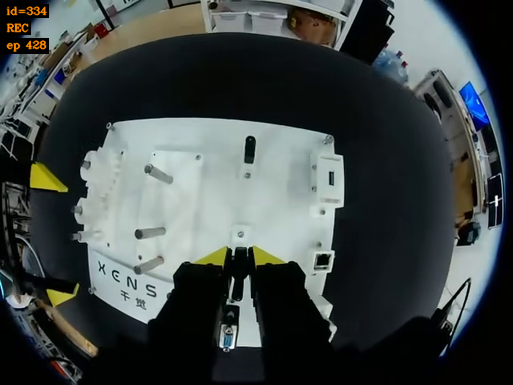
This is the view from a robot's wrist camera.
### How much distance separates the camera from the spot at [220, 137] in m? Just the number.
0.163

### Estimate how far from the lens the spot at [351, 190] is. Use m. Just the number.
0.161

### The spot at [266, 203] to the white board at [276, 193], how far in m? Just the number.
0.013

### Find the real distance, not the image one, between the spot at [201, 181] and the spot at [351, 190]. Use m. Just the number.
0.157

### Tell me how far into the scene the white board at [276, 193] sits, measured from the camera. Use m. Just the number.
0.153

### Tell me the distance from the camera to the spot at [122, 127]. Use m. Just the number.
0.166

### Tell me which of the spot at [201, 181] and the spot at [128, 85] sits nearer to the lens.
spot at [201, 181]

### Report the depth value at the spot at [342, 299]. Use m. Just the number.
0.139

